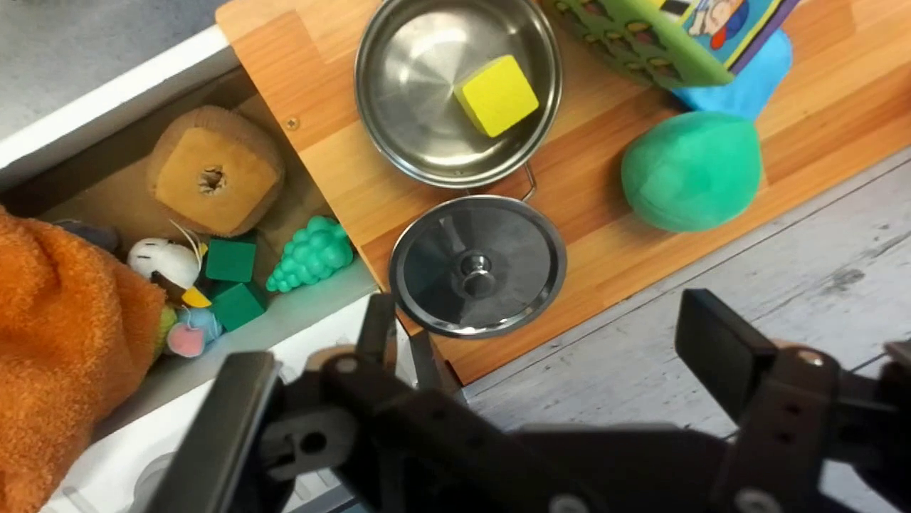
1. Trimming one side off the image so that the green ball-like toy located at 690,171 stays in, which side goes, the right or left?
left
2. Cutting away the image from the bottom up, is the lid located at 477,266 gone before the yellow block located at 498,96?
yes
